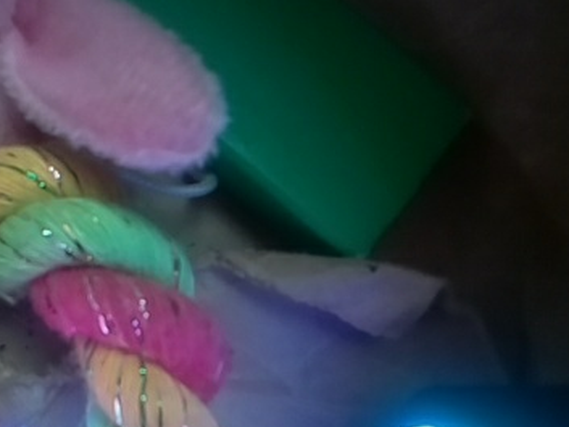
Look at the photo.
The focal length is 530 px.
Q: Say which is more distant from the camera: the point at (23, 4) or the point at (453, 194).
A: The point at (453, 194), by depth.
Q: Distance of the point at (453, 194) relative to the point at (415, 4)? [millimetres]
A: It's about 27 millimetres.
Q: depth from camera for the point at (444, 7)
[millimetres]
A: The point at (444, 7) sits about 78 millimetres away.
Q: Checking: how far is the point at (548, 292) from the point at (563, 339)? [millimetres]
A: I get 7 millimetres.
Q: I want to know how far the point at (563, 339) is from the camera. [millimetres]
A: Roughly 80 millimetres.
Q: Could you estimate how far the point at (258, 224) is from the camera? [millimetres]
A: It's about 71 millimetres away.
